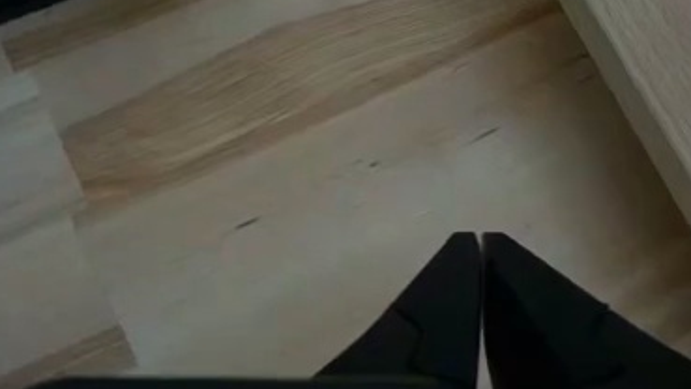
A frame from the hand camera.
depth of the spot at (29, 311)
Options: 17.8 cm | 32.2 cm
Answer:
17.8 cm
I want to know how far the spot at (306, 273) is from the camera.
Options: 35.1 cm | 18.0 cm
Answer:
18.0 cm
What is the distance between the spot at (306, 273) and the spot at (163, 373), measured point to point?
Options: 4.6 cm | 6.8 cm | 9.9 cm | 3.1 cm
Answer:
4.6 cm
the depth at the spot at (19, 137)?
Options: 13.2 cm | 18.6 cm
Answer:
18.6 cm
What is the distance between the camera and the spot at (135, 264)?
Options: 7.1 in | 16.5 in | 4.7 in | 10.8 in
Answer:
7.1 in
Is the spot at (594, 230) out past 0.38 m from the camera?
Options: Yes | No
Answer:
No
